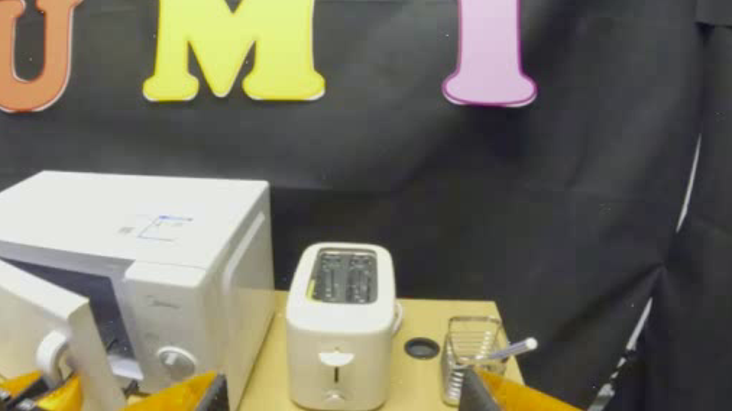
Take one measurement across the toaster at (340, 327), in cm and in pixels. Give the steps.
Physical size ≈ 12.1 cm
Endpoints: (287, 327), (397, 327)
Size in pixels = 397 - 287 = 110 px
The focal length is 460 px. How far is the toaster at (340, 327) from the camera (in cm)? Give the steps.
Distance = focal length * physical size / size in pixels = 460 * 12.1 / 110 = 50.6 cm
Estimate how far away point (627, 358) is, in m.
0.861
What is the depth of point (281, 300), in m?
0.799
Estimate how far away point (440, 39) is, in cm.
73.5
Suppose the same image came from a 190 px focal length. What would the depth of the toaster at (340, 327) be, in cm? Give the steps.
Distance = focal length * physical size / size in pixels = 190 * 12.1 / 110 = 20.9 cm
